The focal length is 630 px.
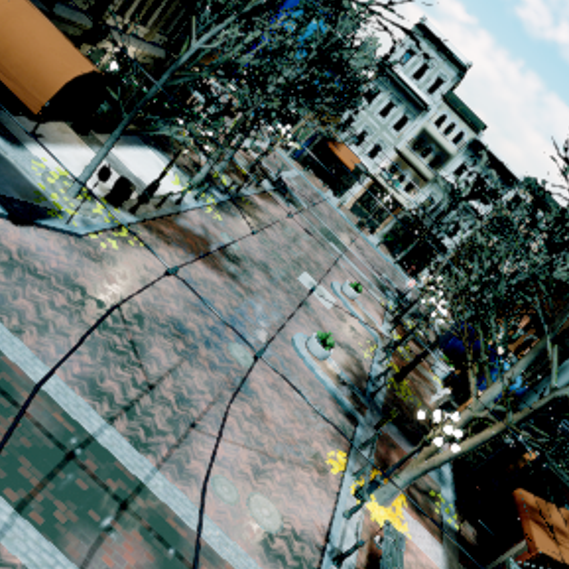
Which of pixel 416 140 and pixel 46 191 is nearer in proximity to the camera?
pixel 46 191

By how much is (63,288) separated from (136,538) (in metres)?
6.62

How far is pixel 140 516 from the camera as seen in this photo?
11.0 m

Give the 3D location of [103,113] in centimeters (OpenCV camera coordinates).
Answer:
(-667, -618, 2396)

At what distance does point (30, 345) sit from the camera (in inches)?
491

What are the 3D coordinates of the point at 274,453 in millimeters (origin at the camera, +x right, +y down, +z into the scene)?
(-250, 4419, 15906)

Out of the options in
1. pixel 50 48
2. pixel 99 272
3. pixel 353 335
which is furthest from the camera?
pixel 353 335

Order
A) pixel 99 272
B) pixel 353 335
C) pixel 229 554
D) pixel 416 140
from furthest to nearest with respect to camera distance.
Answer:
1. pixel 416 140
2. pixel 353 335
3. pixel 99 272
4. pixel 229 554

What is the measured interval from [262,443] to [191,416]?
231cm

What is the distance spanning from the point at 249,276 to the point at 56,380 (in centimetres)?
1298

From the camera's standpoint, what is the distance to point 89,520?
398 inches

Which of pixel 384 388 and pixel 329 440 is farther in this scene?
pixel 384 388

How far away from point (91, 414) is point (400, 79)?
45.9 m

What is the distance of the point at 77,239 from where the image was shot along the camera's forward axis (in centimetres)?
1713

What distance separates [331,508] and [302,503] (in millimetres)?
1187

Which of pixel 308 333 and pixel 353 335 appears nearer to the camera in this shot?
pixel 308 333

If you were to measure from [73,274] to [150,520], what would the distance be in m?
6.98

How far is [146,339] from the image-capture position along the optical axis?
15730mm

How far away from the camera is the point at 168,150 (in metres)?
29.1

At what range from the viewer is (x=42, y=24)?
13264 millimetres

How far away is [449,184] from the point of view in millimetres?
50418

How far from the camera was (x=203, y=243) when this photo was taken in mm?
23796

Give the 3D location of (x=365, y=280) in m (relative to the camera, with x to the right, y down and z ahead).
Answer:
(5.00, -0.08, 39.16)
